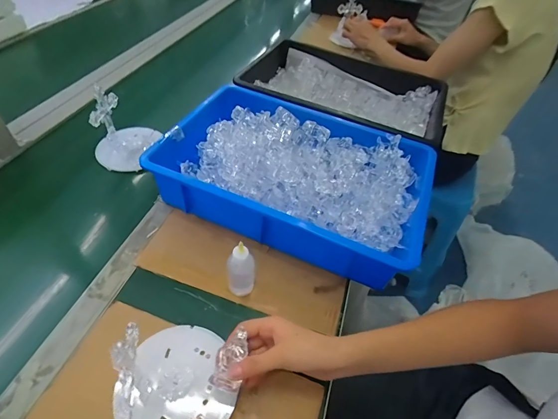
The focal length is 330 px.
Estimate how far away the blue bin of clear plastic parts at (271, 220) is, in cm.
54.8
